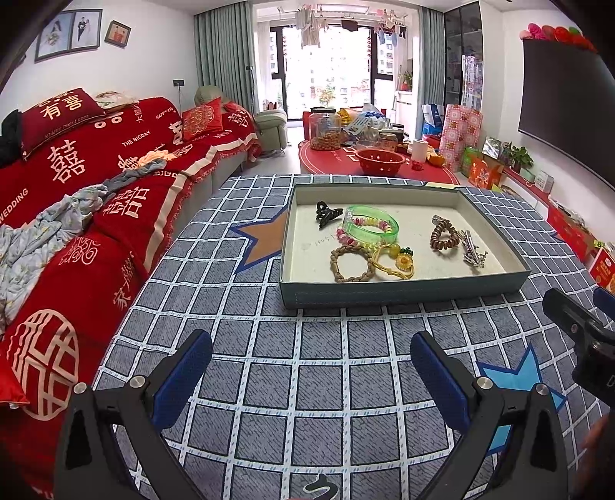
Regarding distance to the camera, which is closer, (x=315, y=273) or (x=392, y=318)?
(x=392, y=318)

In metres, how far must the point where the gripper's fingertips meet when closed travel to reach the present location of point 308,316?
0.081

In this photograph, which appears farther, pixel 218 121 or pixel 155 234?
pixel 218 121

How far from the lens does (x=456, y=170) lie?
2.140 m

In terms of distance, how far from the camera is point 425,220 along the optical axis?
0.324m

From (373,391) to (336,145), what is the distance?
114.8cm

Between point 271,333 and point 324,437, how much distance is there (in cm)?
9.9

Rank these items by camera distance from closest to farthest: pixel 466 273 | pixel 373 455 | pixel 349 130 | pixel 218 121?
1. pixel 373 455
2. pixel 466 273
3. pixel 349 130
4. pixel 218 121

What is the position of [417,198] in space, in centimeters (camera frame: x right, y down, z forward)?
(17.8, -10.7, 35.5)

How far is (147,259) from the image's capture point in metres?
0.731

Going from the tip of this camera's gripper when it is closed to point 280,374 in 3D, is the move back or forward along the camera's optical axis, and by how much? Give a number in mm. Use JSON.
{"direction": "forward", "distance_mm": 38}

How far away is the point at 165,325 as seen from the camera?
20.3 centimetres

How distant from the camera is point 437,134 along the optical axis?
7.832 ft

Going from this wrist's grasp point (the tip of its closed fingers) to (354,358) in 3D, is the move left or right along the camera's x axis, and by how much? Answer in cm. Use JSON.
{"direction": "right", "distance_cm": 3.5}

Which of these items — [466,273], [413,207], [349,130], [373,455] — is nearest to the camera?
[373,455]

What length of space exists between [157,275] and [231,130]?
1897 millimetres

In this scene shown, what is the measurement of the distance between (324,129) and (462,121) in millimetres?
1750

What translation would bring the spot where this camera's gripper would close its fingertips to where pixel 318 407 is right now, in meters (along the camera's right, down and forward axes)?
(0.006, 0.068, 0.017)

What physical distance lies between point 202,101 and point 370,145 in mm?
1981

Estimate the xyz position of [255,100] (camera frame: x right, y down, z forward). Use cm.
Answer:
(-75.1, -220.4, 261.6)

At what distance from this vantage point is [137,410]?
0.047 metres

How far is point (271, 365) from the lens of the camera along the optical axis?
17.5 centimetres

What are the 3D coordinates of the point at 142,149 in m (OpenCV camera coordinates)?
(-1.171, -0.795, 1.202)

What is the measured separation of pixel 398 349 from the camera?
0.588 feet

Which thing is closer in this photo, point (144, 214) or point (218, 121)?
point (144, 214)

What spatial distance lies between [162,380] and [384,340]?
6.69 inches

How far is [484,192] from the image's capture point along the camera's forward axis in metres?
0.426
